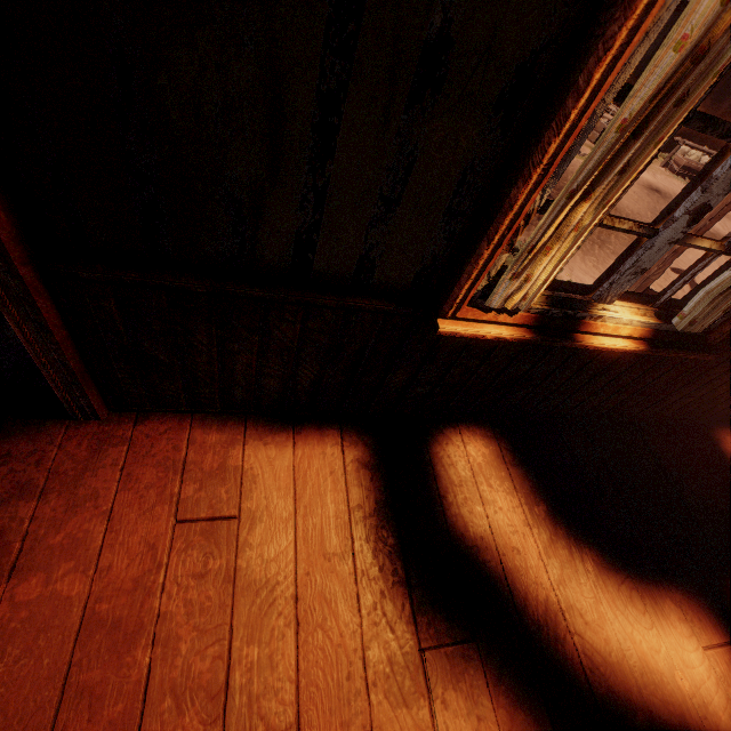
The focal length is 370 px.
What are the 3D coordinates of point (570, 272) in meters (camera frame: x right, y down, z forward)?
(3.44, -1.56, 6.13)

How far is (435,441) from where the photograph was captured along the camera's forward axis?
6.91 ft

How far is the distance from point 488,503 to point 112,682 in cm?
169

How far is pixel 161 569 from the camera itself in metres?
1.40

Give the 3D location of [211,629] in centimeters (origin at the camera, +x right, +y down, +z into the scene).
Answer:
(-56, 97, 133)

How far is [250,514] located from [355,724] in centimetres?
83

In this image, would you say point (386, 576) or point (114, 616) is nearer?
point (114, 616)

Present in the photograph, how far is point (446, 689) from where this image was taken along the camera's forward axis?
141 cm

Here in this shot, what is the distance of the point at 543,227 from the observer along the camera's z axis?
1.20m

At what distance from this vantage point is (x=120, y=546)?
4.63 ft

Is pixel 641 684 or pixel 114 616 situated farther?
pixel 641 684

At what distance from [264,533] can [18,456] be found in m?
1.05

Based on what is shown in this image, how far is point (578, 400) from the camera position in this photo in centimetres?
228

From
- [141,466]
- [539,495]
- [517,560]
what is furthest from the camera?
[539,495]

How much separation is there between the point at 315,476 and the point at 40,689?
1109mm

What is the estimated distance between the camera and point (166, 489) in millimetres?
1575

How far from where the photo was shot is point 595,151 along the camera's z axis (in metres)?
1.01

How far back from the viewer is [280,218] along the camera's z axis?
3.63ft

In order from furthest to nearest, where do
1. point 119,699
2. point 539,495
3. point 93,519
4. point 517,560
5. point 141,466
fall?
point 539,495, point 517,560, point 141,466, point 93,519, point 119,699

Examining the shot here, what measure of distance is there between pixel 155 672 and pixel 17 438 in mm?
1097

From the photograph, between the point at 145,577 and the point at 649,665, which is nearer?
the point at 145,577

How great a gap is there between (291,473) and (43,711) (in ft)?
3.44

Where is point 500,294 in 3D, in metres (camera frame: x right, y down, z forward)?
(0.52, -0.27, 1.40)
